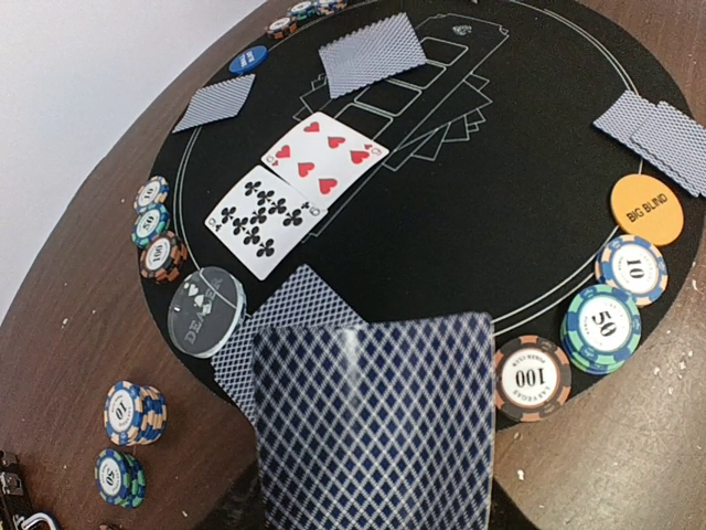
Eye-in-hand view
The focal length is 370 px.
**Question:** Quick sanity check: the spot at [493, 201] more than 83 millimeters out from the camera? (Y/N)
**Answer:** Y

**Question:** Out of the spot at [608, 330] and the spot at [591, 124], which one is the farther away?
**Answer:** the spot at [591, 124]

**Question:** Camera distance of the spot at [498, 147]?
**Answer:** about 218 millimeters

**Question:** How far into the scene is the spot at [200, 361], counting from the camera?
**Answer:** about 216 millimeters

